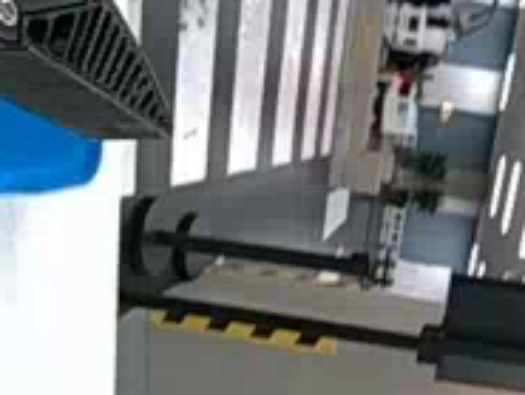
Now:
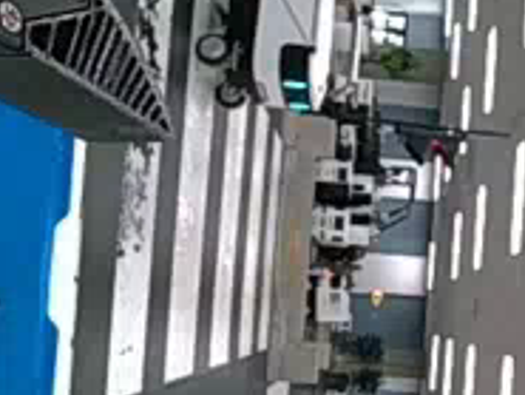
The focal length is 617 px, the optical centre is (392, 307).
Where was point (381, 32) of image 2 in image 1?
out of view
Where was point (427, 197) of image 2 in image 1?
[512, 2]
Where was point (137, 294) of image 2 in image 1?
[201, 74]
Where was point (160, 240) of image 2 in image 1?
[224, 21]
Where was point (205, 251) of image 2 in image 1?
[271, 38]
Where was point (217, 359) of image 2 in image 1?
[280, 157]
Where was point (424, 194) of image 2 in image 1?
out of view
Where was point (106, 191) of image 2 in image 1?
out of view
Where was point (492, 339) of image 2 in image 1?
out of view
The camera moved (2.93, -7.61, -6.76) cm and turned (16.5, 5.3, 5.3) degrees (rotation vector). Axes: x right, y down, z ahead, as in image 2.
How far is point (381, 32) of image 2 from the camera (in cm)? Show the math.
Match in image 1: out of view, so can't triangulate
Depth ≈ 1208.4 cm
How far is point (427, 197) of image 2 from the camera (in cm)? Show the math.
Match in image 1: (512, 2)
Lens distortion: small
With the camera's turn undone = (512, 2) rotated by (-16.5, -5.3, -5.3) degrees = (427, 196)
Shift in y = 196 - 197 = -1 px, too small to triangulate
Depth ≈ 1312.0 cm
